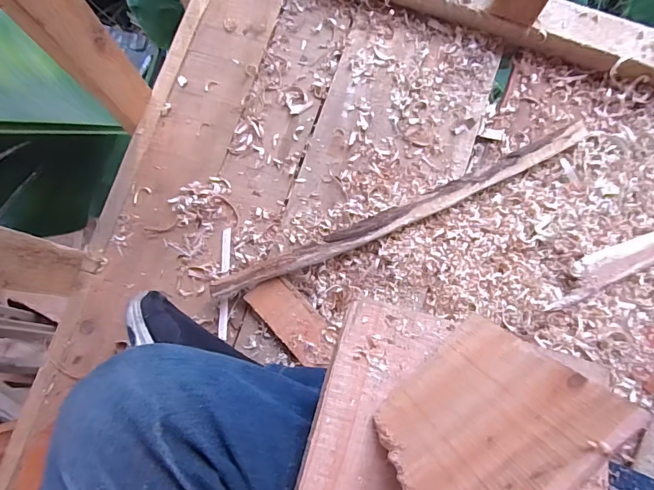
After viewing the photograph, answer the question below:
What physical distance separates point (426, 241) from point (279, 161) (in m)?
0.186

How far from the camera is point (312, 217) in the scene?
1.620 feet

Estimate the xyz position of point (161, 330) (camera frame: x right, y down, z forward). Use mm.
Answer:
(-144, 74, 387)

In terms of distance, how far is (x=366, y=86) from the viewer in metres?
0.512

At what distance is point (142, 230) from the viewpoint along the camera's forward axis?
0.492m

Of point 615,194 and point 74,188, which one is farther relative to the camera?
point 74,188

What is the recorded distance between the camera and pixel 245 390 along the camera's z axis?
1.016ft

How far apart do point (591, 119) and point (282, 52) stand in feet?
1.197

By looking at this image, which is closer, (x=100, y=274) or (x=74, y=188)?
(x=100, y=274)

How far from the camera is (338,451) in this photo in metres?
0.289

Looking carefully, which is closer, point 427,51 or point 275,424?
point 275,424

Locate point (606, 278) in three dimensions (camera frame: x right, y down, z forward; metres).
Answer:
(0.290, 0.035, 0.462)

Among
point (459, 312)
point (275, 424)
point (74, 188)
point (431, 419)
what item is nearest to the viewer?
point (431, 419)

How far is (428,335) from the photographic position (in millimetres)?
324

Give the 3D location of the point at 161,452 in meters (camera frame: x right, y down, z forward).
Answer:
(-0.094, 0.118, 0.252)

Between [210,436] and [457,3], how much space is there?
48.8cm

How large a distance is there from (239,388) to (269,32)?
1.335ft

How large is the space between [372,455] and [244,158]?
1.125 ft

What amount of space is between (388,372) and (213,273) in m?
0.250

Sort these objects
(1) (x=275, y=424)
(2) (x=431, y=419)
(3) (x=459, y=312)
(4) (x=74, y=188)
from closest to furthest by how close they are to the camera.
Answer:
(2) (x=431, y=419)
(1) (x=275, y=424)
(3) (x=459, y=312)
(4) (x=74, y=188)

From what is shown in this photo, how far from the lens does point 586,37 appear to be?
0.487 metres

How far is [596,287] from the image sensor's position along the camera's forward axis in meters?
0.461

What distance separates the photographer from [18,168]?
32.92 inches
